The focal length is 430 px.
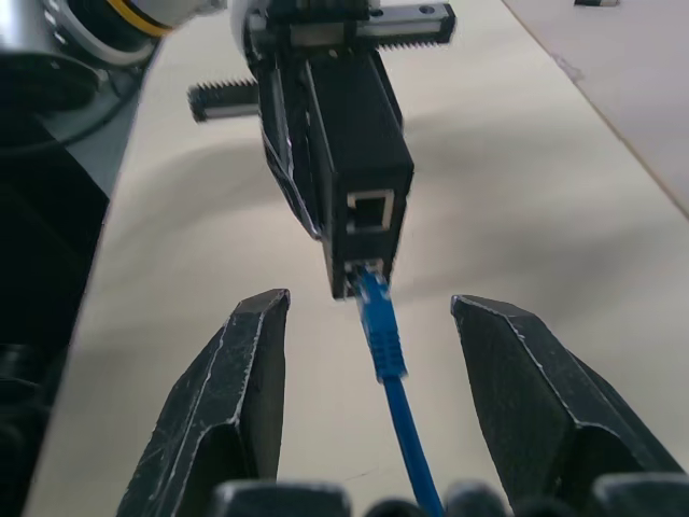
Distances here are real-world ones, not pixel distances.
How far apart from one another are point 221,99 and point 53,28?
149 mm

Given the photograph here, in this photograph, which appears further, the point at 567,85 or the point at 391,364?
the point at 567,85

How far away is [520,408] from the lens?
0.07 metres

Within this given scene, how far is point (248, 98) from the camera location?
160 mm

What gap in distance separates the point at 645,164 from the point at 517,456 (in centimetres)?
27.2

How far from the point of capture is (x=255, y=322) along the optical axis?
0.07 meters

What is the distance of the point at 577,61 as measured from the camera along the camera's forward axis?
0.34m

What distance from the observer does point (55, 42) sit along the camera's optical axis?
23.3cm

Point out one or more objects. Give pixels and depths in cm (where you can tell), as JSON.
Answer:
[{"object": "blue Ethernet cable", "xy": [380, 331]}, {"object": "small black box", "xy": [355, 163], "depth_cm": 10.0}]

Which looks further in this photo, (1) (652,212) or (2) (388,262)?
(1) (652,212)

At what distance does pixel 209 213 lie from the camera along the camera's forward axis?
314mm

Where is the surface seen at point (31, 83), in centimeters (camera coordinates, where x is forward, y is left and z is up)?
(24.5, 18.0, 10.2)

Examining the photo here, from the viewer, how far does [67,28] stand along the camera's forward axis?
0.742ft

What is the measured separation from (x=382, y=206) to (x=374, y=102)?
0.03 m

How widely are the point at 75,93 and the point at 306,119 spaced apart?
0.21 metres

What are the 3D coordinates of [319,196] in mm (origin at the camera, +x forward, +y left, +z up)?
(119, 6, 17)

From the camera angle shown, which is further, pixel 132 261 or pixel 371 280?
pixel 132 261

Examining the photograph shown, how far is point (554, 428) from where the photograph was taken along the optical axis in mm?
61
